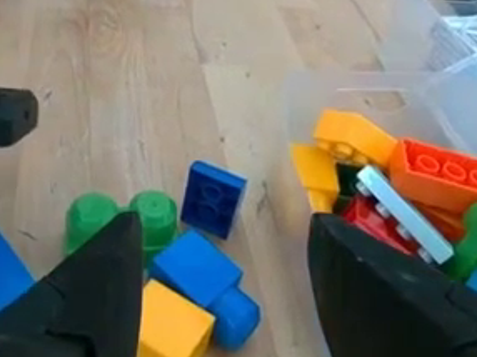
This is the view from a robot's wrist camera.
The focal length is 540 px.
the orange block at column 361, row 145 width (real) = 31 millimeters.
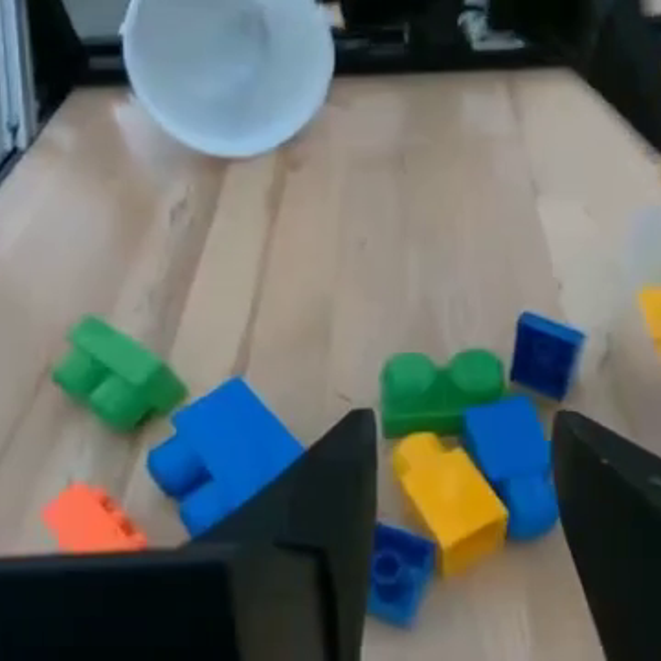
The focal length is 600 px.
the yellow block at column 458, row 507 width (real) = 32 millimeters.
